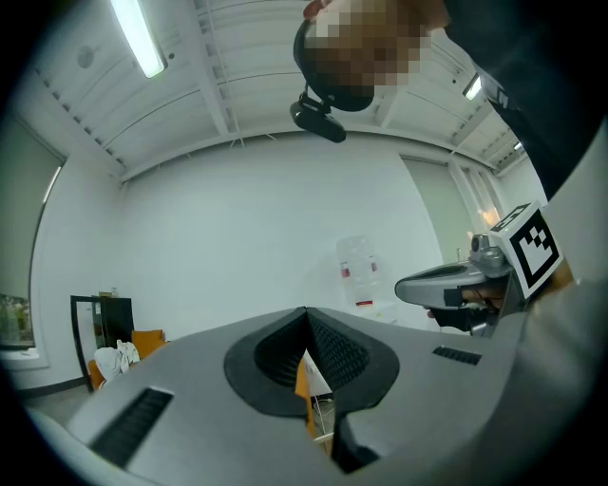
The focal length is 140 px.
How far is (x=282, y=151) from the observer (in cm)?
160.1

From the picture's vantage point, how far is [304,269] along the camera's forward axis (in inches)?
48.58

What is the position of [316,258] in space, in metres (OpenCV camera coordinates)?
(0.105, 0.158, 1.261)

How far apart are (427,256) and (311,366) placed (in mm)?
1637

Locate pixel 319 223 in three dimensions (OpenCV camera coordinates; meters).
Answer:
(0.140, -0.168, 1.353)

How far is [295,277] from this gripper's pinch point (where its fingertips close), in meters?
1.136

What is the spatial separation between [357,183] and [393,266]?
97.2cm

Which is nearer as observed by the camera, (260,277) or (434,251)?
(260,277)

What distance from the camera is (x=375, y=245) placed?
131.6 centimetres

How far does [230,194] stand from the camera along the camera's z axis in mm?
1413

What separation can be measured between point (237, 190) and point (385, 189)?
1682 mm

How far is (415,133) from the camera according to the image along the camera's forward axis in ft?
5.333

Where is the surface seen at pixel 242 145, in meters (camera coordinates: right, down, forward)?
(-0.815, -1.252, 1.584)

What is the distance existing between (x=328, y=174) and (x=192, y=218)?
5.227 ft

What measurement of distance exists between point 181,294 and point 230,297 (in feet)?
1.808

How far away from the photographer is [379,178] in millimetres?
1549

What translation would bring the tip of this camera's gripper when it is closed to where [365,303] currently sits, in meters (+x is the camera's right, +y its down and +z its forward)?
(0.413, 0.383, 0.800)

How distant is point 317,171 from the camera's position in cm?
152.6

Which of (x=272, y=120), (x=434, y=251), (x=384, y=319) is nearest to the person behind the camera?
(x=384, y=319)

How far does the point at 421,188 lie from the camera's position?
5.695 feet

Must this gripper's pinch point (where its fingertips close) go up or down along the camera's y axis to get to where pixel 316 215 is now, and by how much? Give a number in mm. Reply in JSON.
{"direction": "up", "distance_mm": 298}

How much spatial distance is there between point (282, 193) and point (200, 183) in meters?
1.051

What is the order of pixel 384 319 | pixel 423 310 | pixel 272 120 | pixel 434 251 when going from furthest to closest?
pixel 272 120, pixel 434 251, pixel 423 310, pixel 384 319

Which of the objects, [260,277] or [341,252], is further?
[260,277]

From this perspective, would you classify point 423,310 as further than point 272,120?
No

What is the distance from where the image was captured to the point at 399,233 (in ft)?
4.478

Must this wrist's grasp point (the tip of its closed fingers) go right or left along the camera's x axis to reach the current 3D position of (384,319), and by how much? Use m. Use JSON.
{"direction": "right", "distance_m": 0.521}
